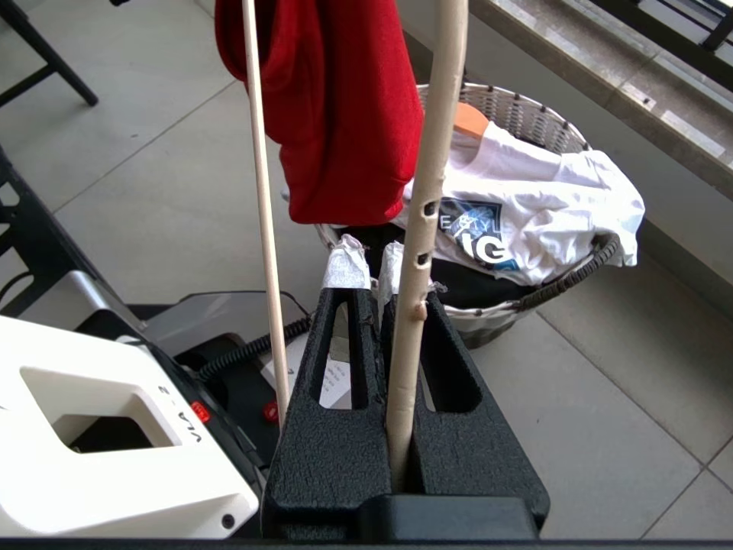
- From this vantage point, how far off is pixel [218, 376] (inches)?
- About 26.5 in.
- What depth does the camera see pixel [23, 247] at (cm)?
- It's 47.6 cm away.
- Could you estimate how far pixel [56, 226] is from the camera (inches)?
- Pixel [56, 226] sits about 19.3 in away.
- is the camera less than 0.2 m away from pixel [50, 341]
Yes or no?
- no
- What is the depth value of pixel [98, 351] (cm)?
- It's roughly 35.9 cm from the lens.
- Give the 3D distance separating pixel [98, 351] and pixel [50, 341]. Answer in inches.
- Estimated: 2.1 in.
